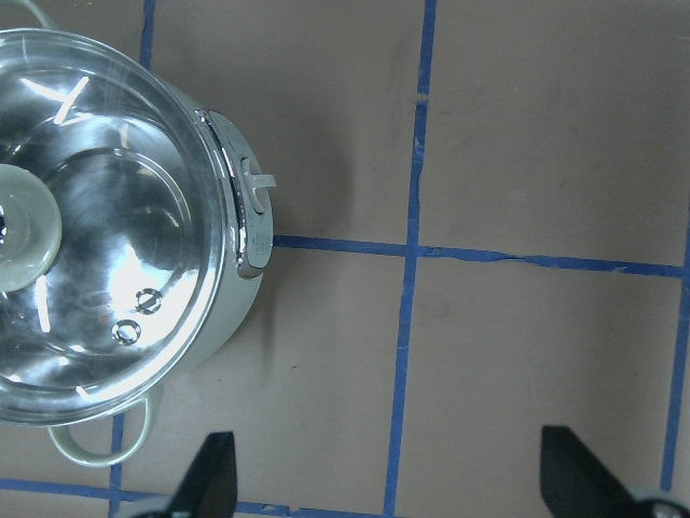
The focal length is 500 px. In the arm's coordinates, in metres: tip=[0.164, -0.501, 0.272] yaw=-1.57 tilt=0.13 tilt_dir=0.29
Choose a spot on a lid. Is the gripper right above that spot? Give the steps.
Lid: at (101, 323)
Where the gripper would land: (375, 337)
Offset right in the image ≈ -0.212 m
Offset up in the image ≈ 0.020 m
Image right, in the arm's axes = (cos(yaw), sin(yaw)) = (cos(-1.57), sin(-1.57)) = (0.001, -1.000)
Image up, in the arm's axes = (-sin(yaw), cos(yaw)) = (1.000, 0.001)
Move = offset right × image right + offset up × image up = -0.212 × (0.001, -1.000) + 0.020 × (1.000, 0.001) = (0.020, 0.212) m
Target = tip + move = (0.164, -0.501) + (0.020, 0.212) = (0.184, -0.289) m
Distance to move = √(0.020² + 0.212²) = 0.213 m
Lined up (within 0.02 m)? 0.213 ≥ 0.02, so no
